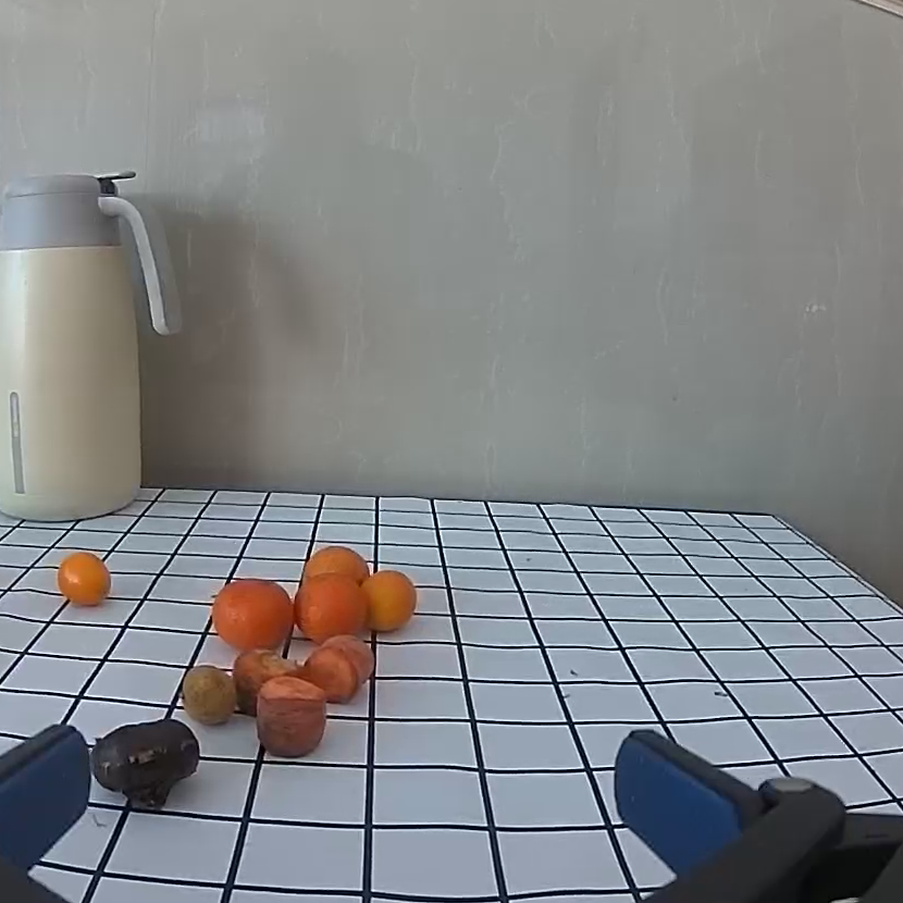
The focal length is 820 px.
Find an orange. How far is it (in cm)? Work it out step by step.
Pixel: (251, 611)
Edges: (212, 614), (292, 614)
Apparent size = 292 - 212 = 80 px
Physical size ~ 4.2 cm
Depth = focal length * physical size / apparent size = 820 * 4.2 / 80 = 43.0 cm
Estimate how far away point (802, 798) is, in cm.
8.3
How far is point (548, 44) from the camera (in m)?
0.614
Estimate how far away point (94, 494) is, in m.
0.622
